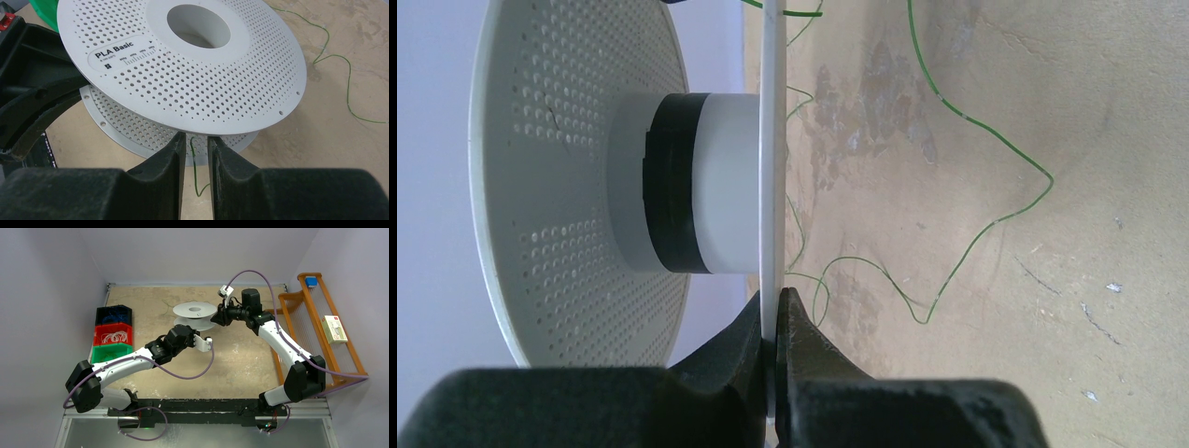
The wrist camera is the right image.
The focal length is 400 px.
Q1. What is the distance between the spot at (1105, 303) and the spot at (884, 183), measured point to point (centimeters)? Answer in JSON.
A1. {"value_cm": 18.6}

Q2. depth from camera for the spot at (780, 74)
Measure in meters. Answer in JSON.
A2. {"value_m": 0.092}

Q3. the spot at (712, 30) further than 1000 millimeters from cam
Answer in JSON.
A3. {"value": false}

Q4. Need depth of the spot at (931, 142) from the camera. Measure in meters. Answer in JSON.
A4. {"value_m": 0.310}

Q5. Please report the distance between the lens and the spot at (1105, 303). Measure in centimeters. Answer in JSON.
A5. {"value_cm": 22.6}

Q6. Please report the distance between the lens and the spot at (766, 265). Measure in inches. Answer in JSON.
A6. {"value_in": 3.7}

